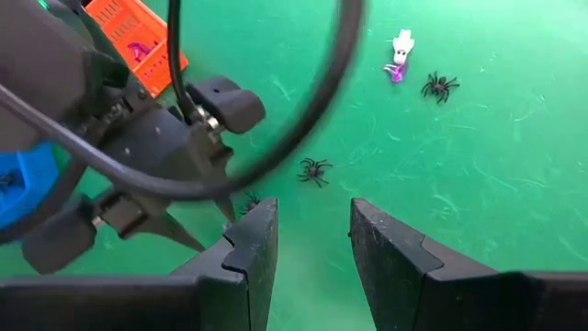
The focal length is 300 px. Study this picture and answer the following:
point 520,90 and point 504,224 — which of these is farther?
point 520,90

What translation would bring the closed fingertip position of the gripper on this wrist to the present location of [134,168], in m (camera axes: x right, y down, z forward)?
(-0.094, -0.016, 0.048)

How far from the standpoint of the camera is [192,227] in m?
0.31

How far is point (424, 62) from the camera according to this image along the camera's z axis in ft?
0.97

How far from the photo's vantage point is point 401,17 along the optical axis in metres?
0.32

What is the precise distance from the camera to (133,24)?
1.366 feet

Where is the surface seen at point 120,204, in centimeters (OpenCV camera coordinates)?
(-12.0, 2.9, 20.8)

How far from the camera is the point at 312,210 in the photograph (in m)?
0.28

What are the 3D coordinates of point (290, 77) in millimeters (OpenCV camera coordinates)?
(-2, -95, 332)

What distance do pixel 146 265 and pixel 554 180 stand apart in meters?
0.38

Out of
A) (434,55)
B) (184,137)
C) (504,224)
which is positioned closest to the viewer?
(184,137)

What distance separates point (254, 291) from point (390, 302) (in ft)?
0.11

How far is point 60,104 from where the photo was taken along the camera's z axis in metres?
0.12

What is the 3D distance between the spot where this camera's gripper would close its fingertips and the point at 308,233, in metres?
0.17

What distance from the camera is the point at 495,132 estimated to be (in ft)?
0.85

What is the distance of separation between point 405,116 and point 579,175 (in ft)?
0.46

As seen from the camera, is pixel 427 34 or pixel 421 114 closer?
pixel 421 114

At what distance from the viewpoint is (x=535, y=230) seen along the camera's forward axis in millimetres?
229

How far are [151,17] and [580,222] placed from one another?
458mm

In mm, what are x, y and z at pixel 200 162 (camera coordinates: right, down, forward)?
(-52, -1, 170)

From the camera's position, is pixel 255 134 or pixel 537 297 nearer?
pixel 537 297

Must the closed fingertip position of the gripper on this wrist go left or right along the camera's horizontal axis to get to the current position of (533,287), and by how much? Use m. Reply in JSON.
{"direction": "right", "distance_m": 0.019}

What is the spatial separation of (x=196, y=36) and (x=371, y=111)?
25.5cm

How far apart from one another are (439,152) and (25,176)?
0.41 metres

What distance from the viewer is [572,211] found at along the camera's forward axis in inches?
8.89

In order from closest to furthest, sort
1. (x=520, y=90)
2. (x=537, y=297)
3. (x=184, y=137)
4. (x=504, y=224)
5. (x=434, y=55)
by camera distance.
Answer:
(x=537, y=297), (x=184, y=137), (x=504, y=224), (x=520, y=90), (x=434, y=55)

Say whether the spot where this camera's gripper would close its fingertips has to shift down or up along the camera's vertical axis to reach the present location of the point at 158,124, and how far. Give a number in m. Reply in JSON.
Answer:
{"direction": "up", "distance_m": 0.041}
